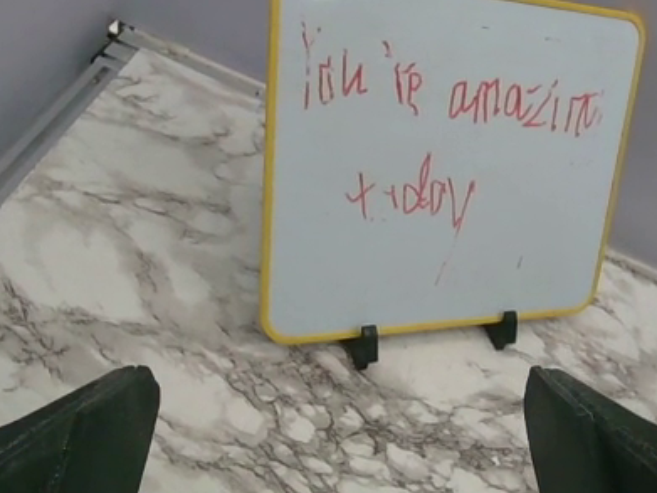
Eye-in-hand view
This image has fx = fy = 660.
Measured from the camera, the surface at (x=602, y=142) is 60 cm away.
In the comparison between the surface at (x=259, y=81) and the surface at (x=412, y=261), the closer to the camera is the surface at (x=412, y=261).
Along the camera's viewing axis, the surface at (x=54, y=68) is 67 cm out.
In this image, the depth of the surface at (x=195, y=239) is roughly 59 cm.
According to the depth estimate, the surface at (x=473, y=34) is 52 cm from the camera.
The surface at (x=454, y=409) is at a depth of 56 cm.
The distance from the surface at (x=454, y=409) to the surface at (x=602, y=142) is 28 cm.
